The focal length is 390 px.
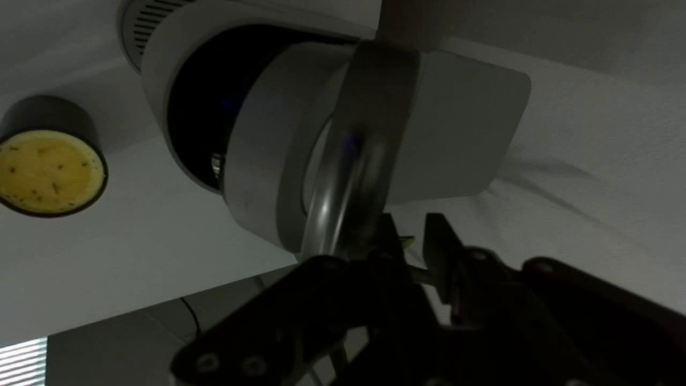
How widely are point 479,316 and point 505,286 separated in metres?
0.013

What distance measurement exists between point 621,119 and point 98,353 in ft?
3.829

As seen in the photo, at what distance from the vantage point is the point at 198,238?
59.5 centimetres

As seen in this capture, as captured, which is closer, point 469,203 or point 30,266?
point 30,266

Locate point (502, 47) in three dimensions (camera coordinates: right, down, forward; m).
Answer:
(0.250, -0.232, 0.620)

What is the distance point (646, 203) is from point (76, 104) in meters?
0.674

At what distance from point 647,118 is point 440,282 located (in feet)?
1.540

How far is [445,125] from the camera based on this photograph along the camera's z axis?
0.297 metres

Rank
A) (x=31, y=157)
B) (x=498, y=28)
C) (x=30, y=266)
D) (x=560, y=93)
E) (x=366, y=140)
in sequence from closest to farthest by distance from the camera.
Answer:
(x=366, y=140)
(x=31, y=157)
(x=30, y=266)
(x=560, y=93)
(x=498, y=28)

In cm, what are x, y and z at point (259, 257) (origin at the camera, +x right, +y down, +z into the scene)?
(-14.5, 10.8, 67.9)

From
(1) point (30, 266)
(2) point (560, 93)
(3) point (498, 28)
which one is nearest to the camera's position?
(1) point (30, 266)

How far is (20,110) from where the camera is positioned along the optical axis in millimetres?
377

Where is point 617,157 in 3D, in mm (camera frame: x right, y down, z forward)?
(349, -47, 502)

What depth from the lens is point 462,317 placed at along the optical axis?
0.422ft

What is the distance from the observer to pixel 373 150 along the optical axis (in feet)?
0.480

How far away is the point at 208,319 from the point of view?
1.006 metres

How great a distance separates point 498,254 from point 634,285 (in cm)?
20.0

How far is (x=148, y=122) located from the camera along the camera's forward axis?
478 millimetres

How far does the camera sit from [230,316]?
96 millimetres

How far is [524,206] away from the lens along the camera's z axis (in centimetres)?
61.5

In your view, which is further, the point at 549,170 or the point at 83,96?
the point at 549,170

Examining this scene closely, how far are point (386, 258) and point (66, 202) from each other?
37.4 cm

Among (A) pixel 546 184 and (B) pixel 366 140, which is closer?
(B) pixel 366 140
